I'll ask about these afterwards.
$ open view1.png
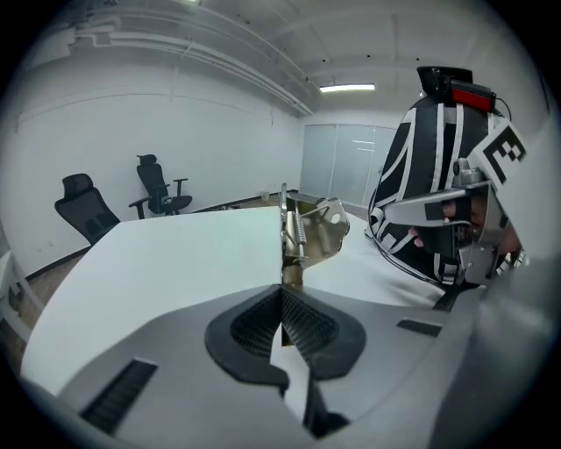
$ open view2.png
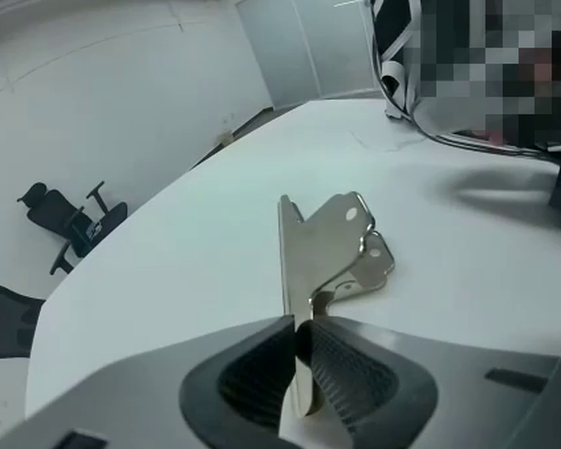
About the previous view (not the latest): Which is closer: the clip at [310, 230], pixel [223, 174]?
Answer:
The clip at [310, 230].
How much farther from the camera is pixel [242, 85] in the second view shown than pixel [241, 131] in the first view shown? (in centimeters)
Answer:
105 centimeters.
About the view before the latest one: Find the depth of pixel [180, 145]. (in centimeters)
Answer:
170 centimeters.
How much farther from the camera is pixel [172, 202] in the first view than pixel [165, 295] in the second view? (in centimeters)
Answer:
143 centimeters.
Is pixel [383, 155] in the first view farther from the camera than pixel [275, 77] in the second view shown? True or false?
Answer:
False.
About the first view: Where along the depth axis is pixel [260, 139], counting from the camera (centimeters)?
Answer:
299 centimeters.
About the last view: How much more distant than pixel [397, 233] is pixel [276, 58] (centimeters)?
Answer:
322 centimeters.
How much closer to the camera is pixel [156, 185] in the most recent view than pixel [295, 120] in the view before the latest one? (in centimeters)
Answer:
138 centimeters.
